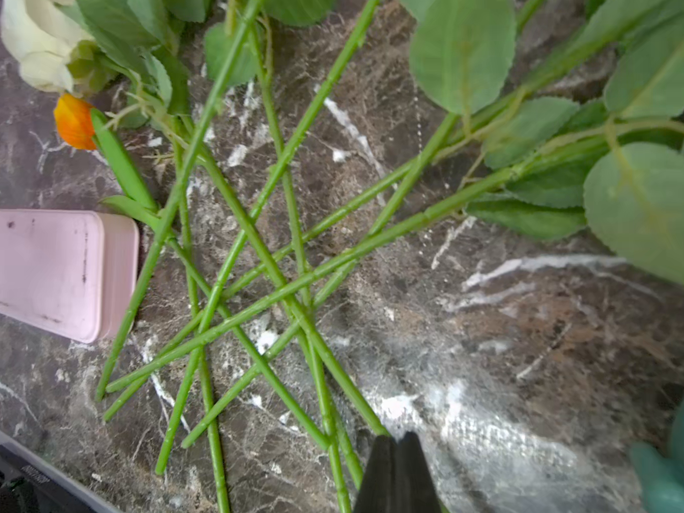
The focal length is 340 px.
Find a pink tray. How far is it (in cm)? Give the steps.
Location: (60, 258)
Edges: (56, 333), (64, 211)
Size in the image = √((64 - 56)² + (333 - 211)²) = 122 px
Real size ≈ 8.8 cm
Distance from the camera = focal length · real size / size in the image = 340 · 8.8 / 122 = 24.5 cm
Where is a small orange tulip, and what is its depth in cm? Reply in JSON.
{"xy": [74, 124], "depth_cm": 26.1}
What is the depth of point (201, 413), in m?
0.230
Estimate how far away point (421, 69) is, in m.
0.117
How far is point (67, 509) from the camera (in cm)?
28.1
